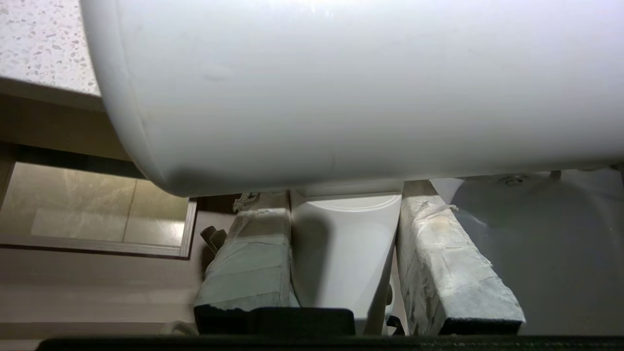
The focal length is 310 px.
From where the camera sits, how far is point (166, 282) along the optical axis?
0.721 m

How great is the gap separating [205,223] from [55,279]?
1.037ft

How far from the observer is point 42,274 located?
0.638m

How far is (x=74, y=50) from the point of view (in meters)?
0.250

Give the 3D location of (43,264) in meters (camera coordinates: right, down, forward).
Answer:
(-0.559, 0.183, 0.640)

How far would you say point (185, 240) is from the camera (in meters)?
0.744

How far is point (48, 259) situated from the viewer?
64.4cm

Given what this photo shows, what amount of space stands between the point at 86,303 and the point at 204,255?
0.830 ft

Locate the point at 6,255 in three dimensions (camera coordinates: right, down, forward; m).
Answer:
(-0.615, 0.157, 0.620)

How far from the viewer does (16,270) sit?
0.624 meters

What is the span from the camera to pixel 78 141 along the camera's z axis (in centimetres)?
46.9

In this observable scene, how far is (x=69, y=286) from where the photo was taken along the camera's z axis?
2.138 feet

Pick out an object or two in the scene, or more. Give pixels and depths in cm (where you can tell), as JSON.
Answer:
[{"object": "white hair dryer", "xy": [341, 88]}, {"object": "light-wood drawer", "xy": [98, 286], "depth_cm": 67.0}]
